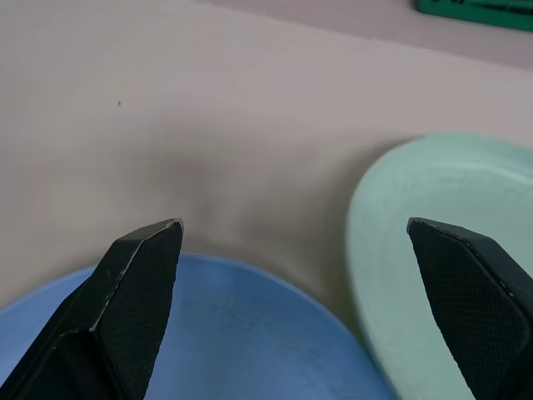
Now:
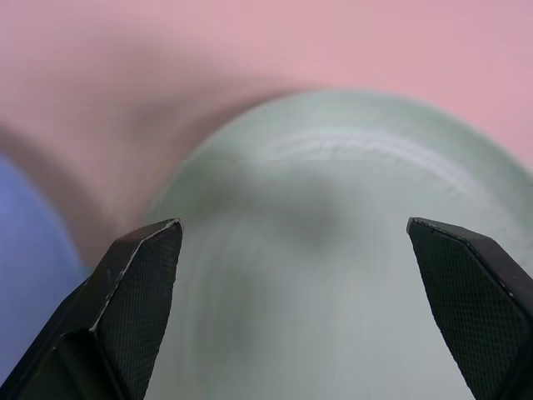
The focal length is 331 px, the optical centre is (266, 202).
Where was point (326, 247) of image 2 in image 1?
hidden
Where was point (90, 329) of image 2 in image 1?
on the gripper
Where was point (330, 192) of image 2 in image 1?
hidden
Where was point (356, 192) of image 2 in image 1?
hidden
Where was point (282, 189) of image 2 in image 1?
hidden
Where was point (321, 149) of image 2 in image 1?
hidden
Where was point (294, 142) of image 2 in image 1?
hidden
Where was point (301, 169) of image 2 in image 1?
hidden
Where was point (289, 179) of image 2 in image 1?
hidden
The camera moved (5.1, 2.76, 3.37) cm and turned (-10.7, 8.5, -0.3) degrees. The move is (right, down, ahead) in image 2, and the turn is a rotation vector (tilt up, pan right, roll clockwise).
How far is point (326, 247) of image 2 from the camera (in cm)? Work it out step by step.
Match in image 1: hidden, so can't triangulate
Depth by eye ≈ 13.5 cm
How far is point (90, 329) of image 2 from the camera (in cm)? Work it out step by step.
Match in image 1: it moves with the camera, so can't triangulate
Depth by eye ≈ 5.5 cm
